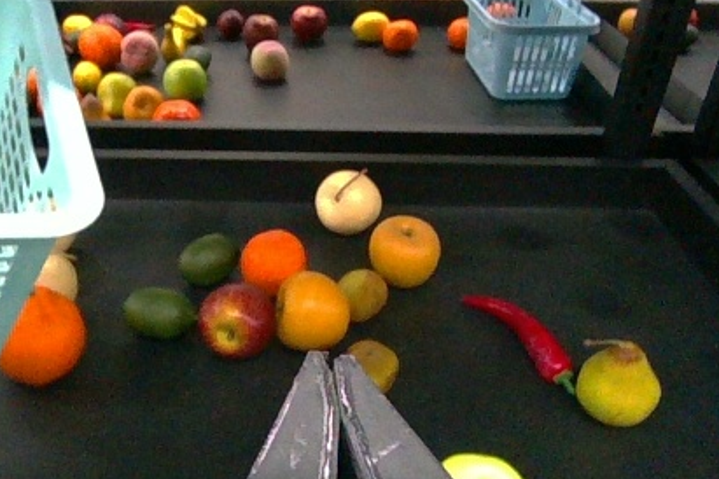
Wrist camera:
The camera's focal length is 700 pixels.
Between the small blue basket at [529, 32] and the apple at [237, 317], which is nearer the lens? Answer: The apple.
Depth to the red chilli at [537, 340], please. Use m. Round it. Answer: Around 0.74 metres.
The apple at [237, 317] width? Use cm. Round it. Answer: Around 8 centimetres.
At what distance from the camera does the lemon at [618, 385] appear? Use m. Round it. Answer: Around 0.64 metres.
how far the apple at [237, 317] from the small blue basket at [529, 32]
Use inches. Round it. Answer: Around 38 inches.
